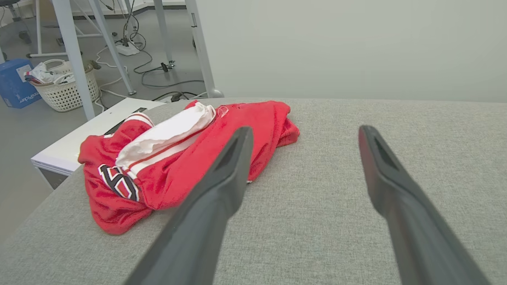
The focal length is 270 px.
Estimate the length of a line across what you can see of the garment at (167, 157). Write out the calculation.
True size ≈ 24.3 cm
Endpoints: (86, 190), (289, 108)
Size in pixels = sqrt((289 - 86)^2 + (190 - 108)^2) = 219 px
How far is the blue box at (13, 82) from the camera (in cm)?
121.8
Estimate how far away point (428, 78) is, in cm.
64.6
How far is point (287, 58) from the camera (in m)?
0.679
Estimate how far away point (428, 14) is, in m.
0.570
